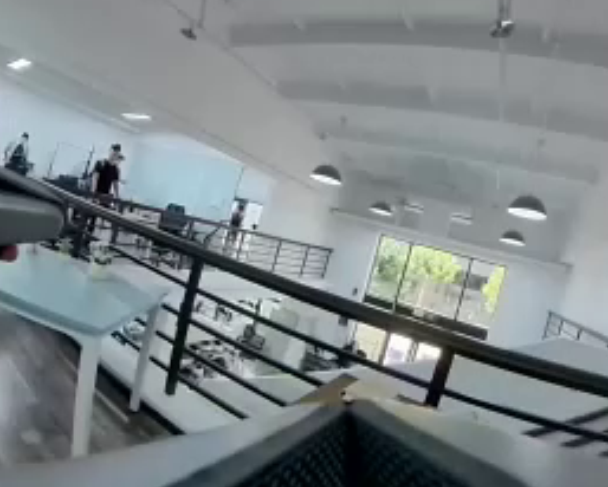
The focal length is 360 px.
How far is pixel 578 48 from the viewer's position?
2.617m

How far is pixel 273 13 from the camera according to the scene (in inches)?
158.83

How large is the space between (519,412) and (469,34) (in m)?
3.670

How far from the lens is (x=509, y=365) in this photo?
1.194 metres

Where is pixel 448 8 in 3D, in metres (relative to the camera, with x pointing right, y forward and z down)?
(1.397, 2.972, -2.380)

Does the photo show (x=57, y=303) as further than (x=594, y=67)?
No

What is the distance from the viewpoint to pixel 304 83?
5.693 m

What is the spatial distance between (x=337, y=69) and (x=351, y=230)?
2.777 m

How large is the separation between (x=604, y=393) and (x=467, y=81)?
4.282 metres

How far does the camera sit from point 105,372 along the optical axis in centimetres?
217.1

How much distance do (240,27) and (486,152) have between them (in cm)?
433.5

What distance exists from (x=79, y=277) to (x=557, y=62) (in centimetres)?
438.4

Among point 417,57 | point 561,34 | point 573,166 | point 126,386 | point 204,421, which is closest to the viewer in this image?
point 204,421

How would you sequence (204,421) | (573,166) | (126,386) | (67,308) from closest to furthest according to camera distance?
(67,308) → (204,421) → (126,386) → (573,166)

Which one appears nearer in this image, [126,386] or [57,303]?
[57,303]

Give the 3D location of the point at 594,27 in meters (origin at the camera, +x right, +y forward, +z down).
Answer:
(2.642, 2.307, -2.011)

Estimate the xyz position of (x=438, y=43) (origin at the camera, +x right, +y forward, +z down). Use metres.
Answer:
(1.431, 3.378, -2.195)

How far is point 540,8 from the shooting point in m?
2.422

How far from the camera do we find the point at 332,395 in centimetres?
119.0

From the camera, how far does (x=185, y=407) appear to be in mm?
1960

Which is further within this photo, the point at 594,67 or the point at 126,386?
the point at 594,67

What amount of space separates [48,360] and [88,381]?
1346mm

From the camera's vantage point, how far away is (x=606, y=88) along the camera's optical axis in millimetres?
2968
